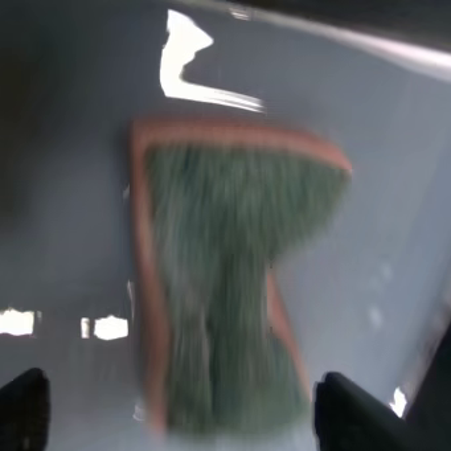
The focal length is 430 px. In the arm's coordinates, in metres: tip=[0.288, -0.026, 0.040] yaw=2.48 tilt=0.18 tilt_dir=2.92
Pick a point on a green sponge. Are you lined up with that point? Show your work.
Green sponge: pixel (229, 291)
Where the gripper would land: (160, 306)
Gap right in the image ≈ 0.021 m
Gap up in the image ≈ 0.005 m
Image right, in the arm's axes = (cos(yaw), sin(yaw)) = (cos(2.48), sin(2.48)) = (-0.789, 0.614)
Image up, in the arm's axes = (-sin(yaw), cos(yaw)) = (-0.614, -0.789)
Move = gap right × image right + gap up × image up = 0.021 × (-0.789, 0.614) + 0.005 × (-0.614, -0.789) = (-0.020, 0.009) m
Target = tip + move = (0.288, -0.026) + (-0.020, 0.009) = (0.268, -0.017) m
Distance to move = √((-0.020)² + 0.009²) = 0.022 m
Lined up (within 0.02 m)? 0.022 ≥ 0.02, so no
